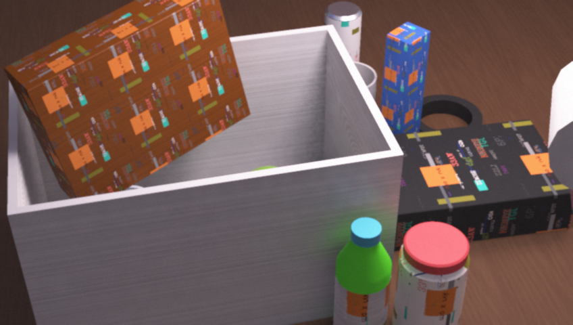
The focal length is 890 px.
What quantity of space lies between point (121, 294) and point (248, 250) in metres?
0.138

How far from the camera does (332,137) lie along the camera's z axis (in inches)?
44.31

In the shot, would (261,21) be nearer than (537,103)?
No

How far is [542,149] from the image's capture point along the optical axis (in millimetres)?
1145

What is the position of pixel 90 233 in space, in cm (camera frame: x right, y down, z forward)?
(-18.7, 6.8, 85.0)

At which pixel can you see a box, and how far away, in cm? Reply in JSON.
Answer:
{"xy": [130, 93], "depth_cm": 90.8}

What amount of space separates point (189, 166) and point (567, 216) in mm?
478

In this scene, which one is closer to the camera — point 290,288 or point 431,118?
point 290,288

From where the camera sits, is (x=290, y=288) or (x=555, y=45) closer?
(x=290, y=288)

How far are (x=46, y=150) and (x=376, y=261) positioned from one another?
0.358 metres

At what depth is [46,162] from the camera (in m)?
1.094

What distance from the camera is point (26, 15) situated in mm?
1544

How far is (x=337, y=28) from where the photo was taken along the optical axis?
127.6 centimetres

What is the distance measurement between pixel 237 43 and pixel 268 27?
464mm

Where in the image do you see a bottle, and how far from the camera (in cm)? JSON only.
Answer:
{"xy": [362, 277], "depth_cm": 89.2}

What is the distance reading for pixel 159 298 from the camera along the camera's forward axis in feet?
3.037

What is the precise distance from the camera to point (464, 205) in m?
1.061

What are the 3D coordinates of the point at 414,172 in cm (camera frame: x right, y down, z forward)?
(15.9, 1.2, 111.0)

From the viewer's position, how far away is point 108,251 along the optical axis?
0.869 m
